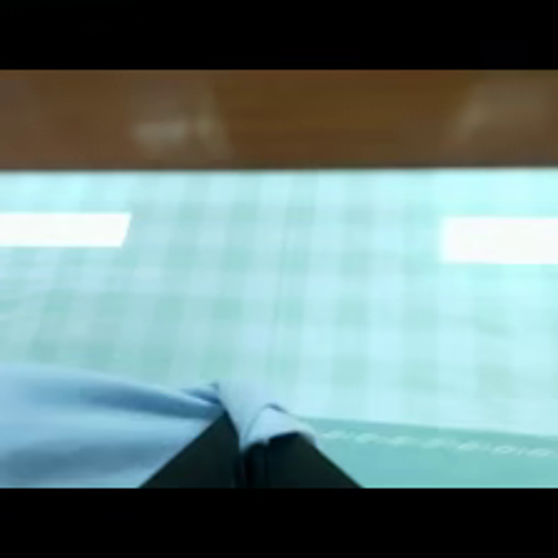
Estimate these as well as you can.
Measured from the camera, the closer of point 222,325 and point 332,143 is point 222,325.
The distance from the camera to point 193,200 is 0.831 meters.
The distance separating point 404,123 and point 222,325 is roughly 0.407 meters.
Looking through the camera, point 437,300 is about 0.696 meters away.
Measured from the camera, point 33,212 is 0.865 meters away.
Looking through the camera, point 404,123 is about 0.835 meters away.
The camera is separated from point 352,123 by 0.850 meters.
